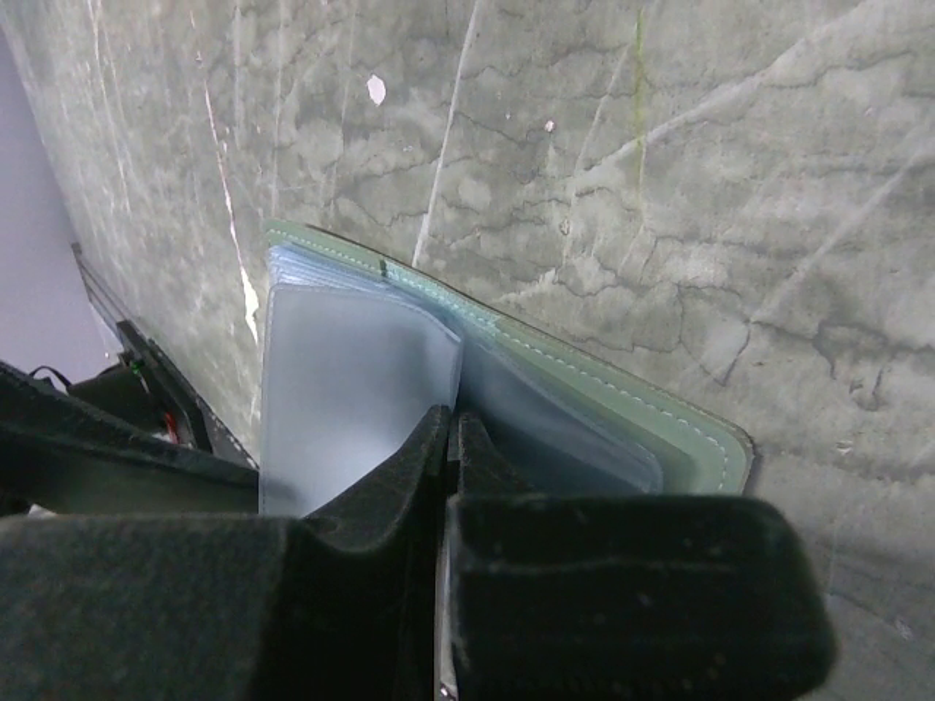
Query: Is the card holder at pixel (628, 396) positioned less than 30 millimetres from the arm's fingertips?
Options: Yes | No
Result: No
